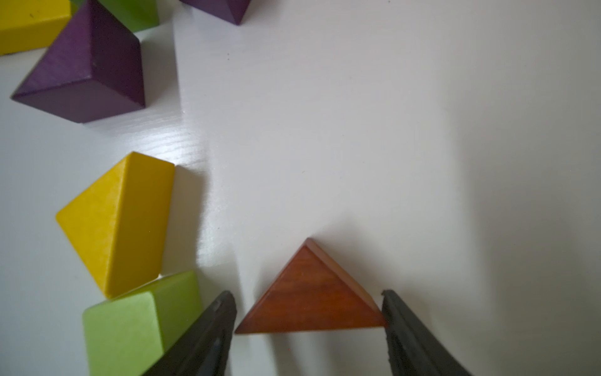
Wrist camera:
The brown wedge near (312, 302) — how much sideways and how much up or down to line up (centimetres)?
0.2 centimeters to the right / 0.9 centimeters up
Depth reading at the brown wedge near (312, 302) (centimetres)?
8.6 centimeters
